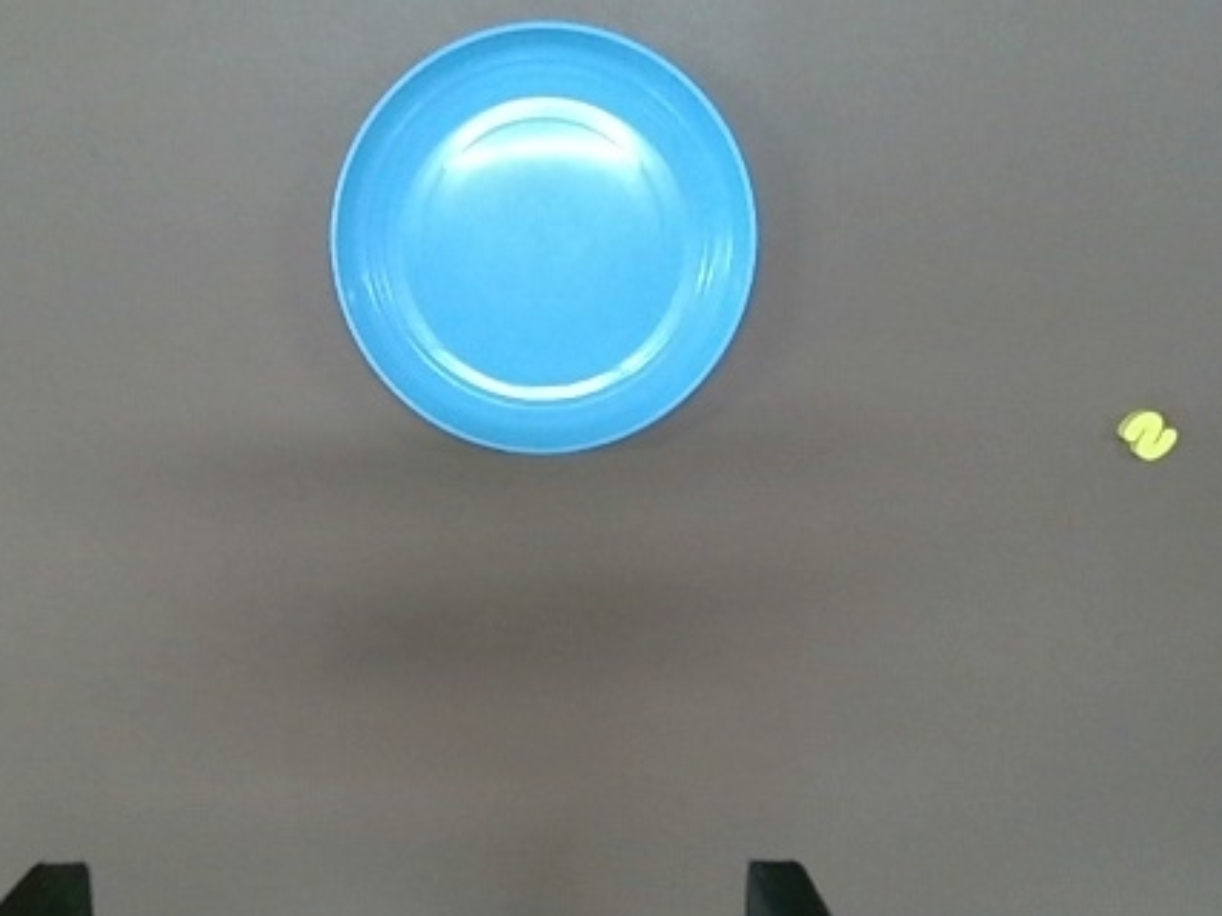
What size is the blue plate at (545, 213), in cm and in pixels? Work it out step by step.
True size ≈ 19.6 cm
Opposite edges: (543, 24), (543, 450)
Apparent size = 450 - 24 = 426 px
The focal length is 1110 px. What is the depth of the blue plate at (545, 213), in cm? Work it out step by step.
Distance = focal length * true size / apparent size = 1110 * 19.6 / 426 = 51.1 cm
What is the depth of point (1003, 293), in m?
0.534
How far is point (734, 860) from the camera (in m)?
0.612
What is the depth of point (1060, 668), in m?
0.578
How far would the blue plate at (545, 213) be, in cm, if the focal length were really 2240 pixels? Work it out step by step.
Distance = focal length * true size / apparent size = 2240 * 19.6 / 426 = 103.1 cm
